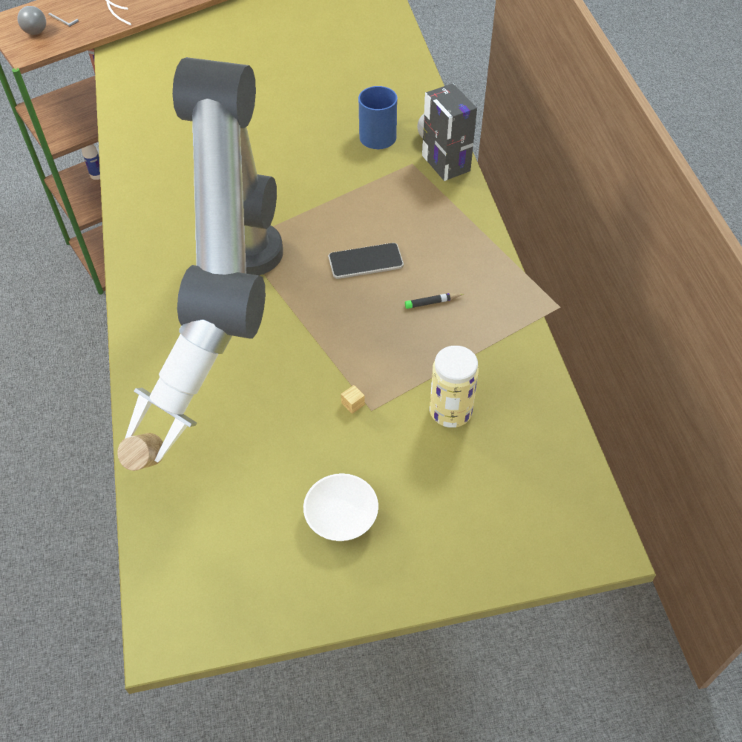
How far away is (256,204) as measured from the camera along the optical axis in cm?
161.0

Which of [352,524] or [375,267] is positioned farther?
[375,267]

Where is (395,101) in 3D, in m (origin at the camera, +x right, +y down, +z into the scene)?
(0.054, -0.581, 1.904)

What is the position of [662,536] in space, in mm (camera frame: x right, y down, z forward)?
(683, 386, 2067)

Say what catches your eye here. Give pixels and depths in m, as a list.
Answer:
- box (448,131): 1.801 m
- jar (453,386): 1.431 m

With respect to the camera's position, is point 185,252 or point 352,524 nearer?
point 352,524

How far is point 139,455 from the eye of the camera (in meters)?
1.35

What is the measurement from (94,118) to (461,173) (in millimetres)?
1104

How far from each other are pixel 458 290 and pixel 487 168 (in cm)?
134.2

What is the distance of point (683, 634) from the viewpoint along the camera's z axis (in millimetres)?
2048

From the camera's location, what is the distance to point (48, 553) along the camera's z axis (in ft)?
7.33

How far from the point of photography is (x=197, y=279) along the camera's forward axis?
4.299 feet

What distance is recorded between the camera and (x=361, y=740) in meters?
1.96

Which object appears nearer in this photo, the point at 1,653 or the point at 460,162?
the point at 460,162

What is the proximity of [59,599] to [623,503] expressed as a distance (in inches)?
55.85

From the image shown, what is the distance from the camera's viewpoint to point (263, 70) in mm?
2149

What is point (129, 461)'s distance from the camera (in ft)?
4.45

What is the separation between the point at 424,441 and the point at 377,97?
852 mm
